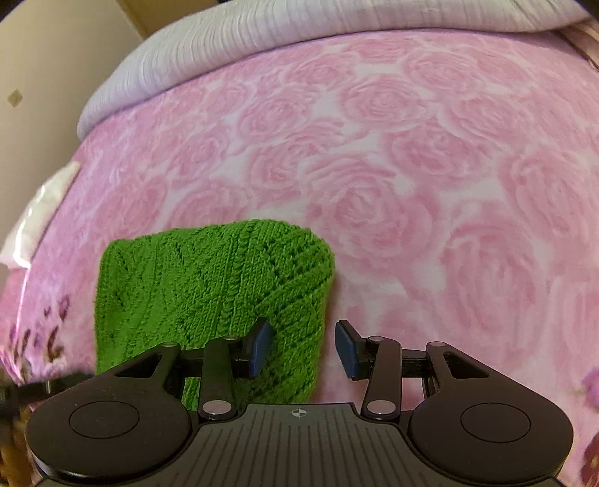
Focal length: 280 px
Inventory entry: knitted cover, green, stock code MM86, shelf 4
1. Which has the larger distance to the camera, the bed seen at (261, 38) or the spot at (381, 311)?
bed seen at (261, 38)
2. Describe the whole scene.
A bright green knitted item sits on a surface covered with pink rose-patterned fabric, with a long pale rolled or padded edge along the far side. A black gripper with two fingers reaches in from the bottom of the view. A plain light wall is visible at the upper left.
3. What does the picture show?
A black two-fingered gripper is in front of a green knitted item on pink rose-patterned fabric.
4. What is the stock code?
MM86
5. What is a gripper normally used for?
It is used to grasp and hold objects.
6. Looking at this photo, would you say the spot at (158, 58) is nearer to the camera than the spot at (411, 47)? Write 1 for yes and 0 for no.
0
